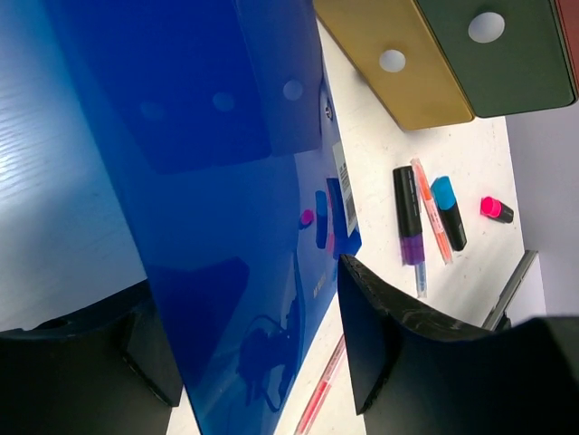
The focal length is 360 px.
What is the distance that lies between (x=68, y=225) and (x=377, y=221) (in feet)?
0.887

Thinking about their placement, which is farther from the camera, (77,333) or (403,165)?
(403,165)

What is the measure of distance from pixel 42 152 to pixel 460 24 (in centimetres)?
28.6

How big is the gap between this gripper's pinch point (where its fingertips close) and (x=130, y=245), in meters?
0.101

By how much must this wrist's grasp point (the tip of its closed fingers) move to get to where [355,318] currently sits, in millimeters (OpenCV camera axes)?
(28, 13, -40)

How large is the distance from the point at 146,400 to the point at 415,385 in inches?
2.59

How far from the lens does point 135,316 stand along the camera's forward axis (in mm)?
82

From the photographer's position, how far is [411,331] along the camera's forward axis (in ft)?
0.225

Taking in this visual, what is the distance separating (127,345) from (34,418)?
0.023 metres

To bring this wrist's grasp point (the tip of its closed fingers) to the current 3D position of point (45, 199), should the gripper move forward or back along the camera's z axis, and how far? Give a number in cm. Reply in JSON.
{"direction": "forward", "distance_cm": 3.0}

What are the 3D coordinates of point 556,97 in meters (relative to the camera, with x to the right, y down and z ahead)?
(0.212, -0.095, 0.271)

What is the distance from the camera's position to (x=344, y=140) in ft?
1.057

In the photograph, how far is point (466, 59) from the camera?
0.279 metres

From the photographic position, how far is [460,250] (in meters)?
0.459

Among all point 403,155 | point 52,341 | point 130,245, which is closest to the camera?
point 52,341

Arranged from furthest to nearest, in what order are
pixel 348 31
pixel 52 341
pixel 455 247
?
pixel 455 247, pixel 348 31, pixel 52 341

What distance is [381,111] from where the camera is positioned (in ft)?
1.172

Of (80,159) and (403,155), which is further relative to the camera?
(403,155)

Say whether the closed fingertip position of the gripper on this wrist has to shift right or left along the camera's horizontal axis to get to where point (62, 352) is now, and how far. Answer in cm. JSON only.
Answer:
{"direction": "left", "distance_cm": 2.9}

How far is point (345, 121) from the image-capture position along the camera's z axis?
322mm

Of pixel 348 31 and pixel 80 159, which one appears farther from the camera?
pixel 348 31

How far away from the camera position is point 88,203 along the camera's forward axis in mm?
191

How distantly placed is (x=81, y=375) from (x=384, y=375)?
0.060m

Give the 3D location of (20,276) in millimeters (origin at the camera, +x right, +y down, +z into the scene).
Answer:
(-129, 28, 173)

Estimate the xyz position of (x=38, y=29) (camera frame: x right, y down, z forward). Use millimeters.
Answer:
(-121, -95, 174)

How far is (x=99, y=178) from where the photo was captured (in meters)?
0.195

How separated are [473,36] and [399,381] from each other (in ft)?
0.922
